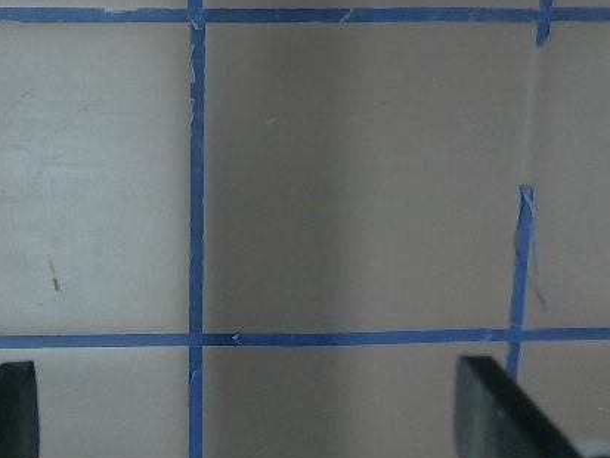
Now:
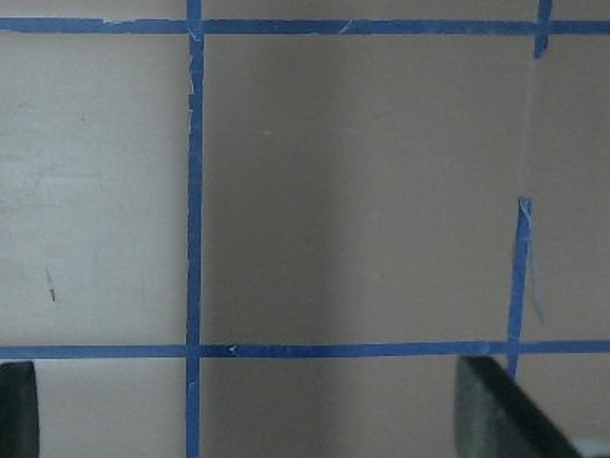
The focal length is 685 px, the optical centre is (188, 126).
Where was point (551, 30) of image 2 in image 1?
[553, 17]
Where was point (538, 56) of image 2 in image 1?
[540, 43]
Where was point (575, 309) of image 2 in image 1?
[577, 297]
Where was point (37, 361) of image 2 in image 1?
[39, 352]
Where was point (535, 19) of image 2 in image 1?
[537, 6]
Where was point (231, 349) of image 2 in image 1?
[233, 337]
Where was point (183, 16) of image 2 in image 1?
[185, 5]
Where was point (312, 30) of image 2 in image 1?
[313, 18]
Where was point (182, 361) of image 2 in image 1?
[185, 349]
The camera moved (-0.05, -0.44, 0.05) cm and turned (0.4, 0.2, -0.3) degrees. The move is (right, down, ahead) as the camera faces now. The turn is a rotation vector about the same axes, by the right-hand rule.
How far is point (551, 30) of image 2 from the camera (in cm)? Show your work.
Match in image 1: (553, 17)
Lens distortion: small
With the camera's turn undone = (553, 17) rotated by (-0.4, -0.2, 0.3) degrees = (550, 24)
Disparity in y = 24 - 30 = -6 px, too small to triangulate
Depth ≈ 47.8 cm
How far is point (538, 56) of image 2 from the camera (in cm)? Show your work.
Match in image 1: (540, 43)
Lens distortion: small
With the camera's turn undone = (540, 43) rotated by (-0.4, -0.2, 0.3) degrees = (537, 50)
Disparity in y = 50 - 56 = -6 px, too small to triangulate
Depth ≈ 48.1 cm
